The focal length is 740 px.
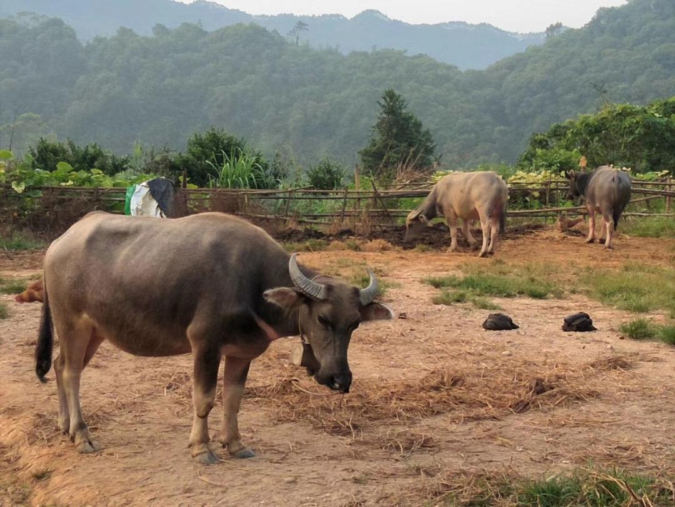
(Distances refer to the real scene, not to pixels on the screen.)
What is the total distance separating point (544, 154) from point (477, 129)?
89.4ft

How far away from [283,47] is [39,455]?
71.2m

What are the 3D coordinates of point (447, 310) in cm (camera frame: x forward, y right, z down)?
(870, 130, 67)

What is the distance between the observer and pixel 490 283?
9.86m

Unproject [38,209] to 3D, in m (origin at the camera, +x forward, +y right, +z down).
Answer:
(15.62, -6.33, -0.93)

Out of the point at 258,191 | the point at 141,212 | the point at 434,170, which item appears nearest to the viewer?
the point at 141,212

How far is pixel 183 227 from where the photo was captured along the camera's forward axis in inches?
182

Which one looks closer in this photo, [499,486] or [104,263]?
[499,486]

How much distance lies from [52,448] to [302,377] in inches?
81.8

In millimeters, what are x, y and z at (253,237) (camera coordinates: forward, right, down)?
(4559, -519, -98)

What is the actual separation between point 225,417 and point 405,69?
215ft

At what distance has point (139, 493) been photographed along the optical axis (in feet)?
13.2

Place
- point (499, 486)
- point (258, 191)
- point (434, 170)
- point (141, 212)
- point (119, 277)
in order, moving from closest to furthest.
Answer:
point (499, 486) → point (119, 277) → point (141, 212) → point (258, 191) → point (434, 170)

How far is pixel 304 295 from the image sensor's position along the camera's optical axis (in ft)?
13.9

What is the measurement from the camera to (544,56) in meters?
63.3

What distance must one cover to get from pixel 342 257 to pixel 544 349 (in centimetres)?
618

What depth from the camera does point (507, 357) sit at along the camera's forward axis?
667 centimetres

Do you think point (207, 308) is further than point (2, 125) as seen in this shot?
No

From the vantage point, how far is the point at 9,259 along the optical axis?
42.1ft

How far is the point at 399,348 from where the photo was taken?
7.09 metres

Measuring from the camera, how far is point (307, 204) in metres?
18.0

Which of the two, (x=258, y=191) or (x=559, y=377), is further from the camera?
(x=258, y=191)

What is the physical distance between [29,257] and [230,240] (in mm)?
9808
